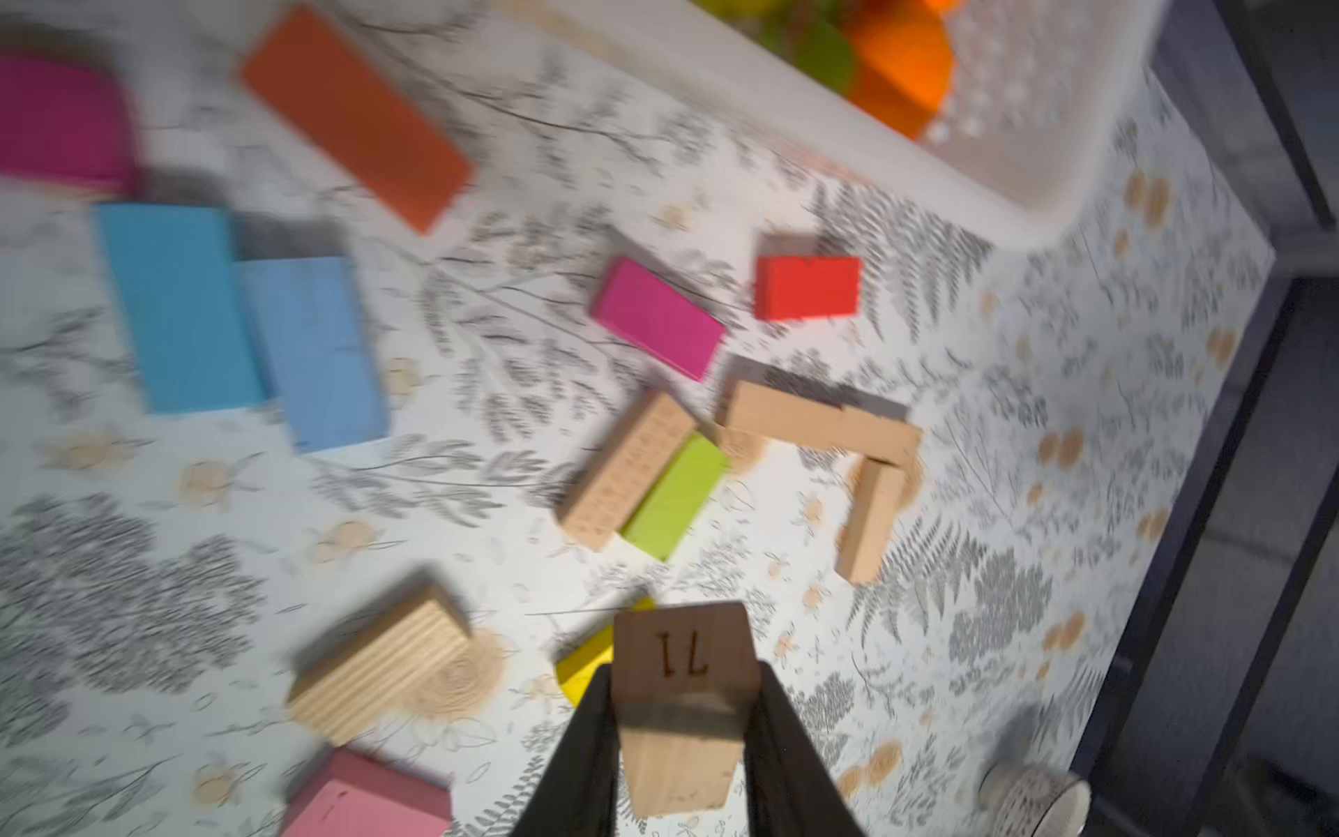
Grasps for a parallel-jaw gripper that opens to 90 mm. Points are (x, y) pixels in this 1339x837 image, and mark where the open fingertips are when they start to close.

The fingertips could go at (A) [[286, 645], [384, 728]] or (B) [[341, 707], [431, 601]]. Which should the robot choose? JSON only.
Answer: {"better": "A", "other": "too_narrow"}

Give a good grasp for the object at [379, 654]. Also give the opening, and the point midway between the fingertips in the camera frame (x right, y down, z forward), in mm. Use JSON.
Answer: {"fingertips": [[341, 612], [428, 691]], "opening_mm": 52, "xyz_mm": [-122, 94, 197]}

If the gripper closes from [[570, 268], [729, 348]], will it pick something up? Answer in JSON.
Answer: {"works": true}

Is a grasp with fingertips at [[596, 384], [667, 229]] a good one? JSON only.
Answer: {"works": true}

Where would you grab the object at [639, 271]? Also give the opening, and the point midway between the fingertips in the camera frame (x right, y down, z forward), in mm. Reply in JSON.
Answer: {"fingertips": [[629, 372], [679, 271]], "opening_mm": 50, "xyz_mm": [-10, -41, 218]}

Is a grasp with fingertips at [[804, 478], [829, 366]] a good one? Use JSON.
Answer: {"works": true}

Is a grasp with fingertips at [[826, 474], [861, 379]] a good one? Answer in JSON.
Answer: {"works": true}

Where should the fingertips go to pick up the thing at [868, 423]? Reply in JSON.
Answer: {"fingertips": [[810, 465], [835, 382]]}

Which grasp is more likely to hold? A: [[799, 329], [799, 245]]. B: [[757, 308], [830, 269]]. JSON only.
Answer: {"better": "A", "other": "too_narrow"}

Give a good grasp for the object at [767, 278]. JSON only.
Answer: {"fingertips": [[799, 337], [804, 236]]}

